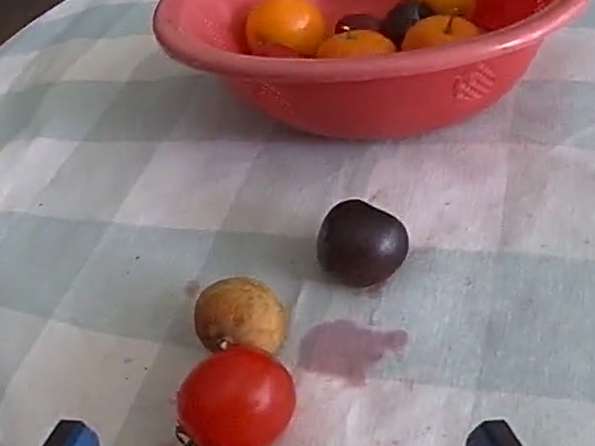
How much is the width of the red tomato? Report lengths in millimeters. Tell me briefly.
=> About 30 millimetres, judging by the image.
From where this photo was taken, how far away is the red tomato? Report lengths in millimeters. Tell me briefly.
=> Depth: 162 millimetres.
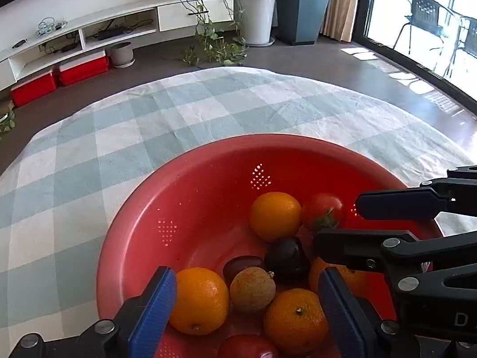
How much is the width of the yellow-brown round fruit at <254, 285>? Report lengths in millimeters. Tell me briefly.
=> About 25 millimetres, judging by the image.
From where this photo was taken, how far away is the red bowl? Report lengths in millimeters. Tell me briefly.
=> Depth: 183 millimetres.
